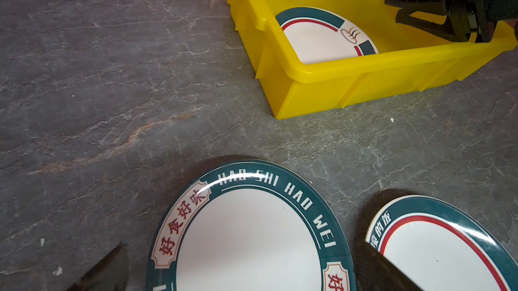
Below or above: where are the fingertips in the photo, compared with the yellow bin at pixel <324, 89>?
below
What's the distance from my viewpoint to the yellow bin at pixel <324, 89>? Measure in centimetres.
26.0
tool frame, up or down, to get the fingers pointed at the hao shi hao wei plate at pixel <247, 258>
down
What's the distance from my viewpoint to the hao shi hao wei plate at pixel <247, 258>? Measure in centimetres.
21.2
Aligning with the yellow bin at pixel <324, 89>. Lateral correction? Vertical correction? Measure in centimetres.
right: 9.4, up: 0.5
